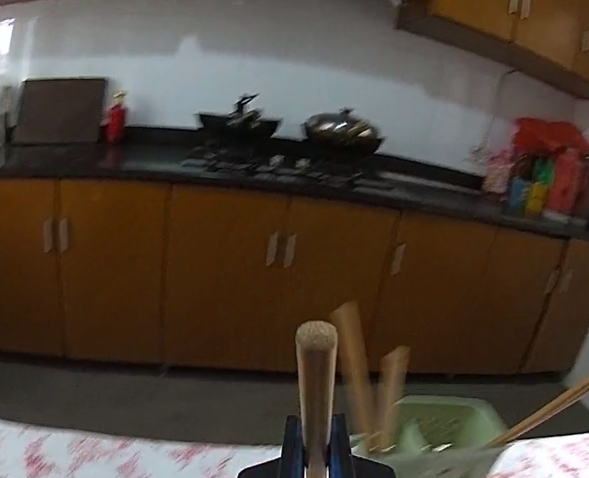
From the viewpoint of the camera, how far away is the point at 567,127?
6.260 ft

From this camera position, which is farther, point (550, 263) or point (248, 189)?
point (550, 263)

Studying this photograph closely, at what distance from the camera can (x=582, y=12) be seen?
4.952 feet

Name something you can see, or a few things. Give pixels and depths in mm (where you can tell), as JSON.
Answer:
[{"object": "wooden chopstick", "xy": [316, 369]}, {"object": "pale green utensil basket", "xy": [443, 458], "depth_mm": 278}]

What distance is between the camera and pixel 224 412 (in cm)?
141.0

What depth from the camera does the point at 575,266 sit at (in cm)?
163.2

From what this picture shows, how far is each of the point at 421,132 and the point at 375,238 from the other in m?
0.774

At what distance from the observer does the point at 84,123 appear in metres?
1.683

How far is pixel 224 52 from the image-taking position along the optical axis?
69.25 inches

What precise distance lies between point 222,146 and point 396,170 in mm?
842

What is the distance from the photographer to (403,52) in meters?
1.858

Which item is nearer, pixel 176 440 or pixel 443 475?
pixel 443 475

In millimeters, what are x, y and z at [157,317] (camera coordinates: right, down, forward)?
(-473, 258, 1452)

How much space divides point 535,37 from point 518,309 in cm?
118.2

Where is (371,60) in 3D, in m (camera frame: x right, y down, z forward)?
(0.329, -0.817, 1.852)

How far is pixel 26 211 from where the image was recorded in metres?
1.265

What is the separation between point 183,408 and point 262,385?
338mm

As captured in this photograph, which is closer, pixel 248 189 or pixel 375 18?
pixel 248 189
